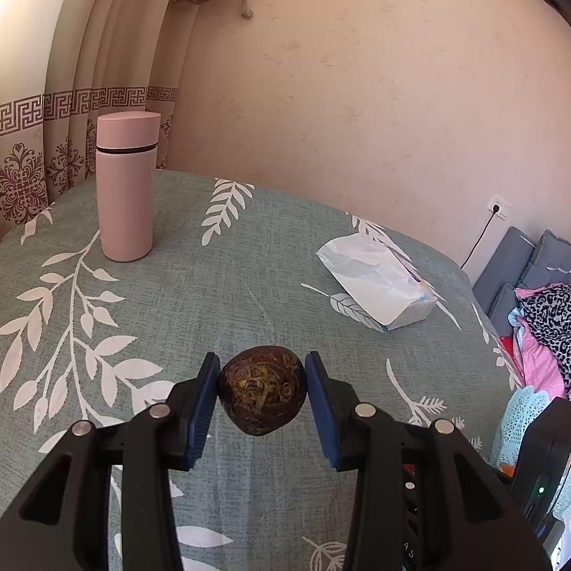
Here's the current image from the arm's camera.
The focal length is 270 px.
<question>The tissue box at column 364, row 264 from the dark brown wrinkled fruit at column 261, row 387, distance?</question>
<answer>My estimate is 23 cm.</answer>
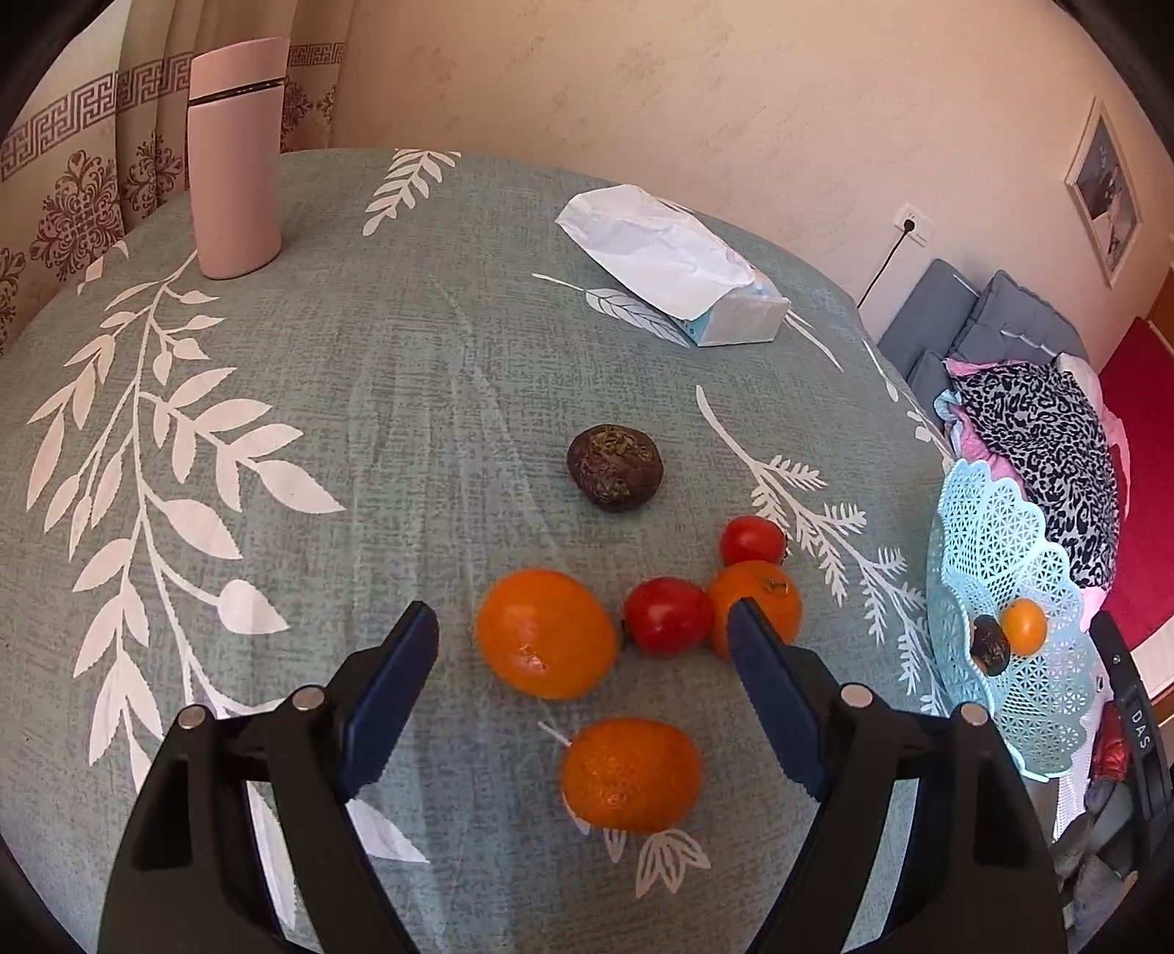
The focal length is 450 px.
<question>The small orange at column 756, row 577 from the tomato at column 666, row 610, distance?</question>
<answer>My estimate is 4 cm.</answer>
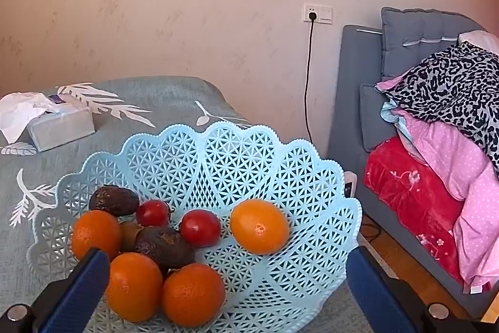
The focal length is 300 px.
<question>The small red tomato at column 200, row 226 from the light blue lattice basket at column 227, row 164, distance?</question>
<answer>My estimate is 8 cm.</answer>
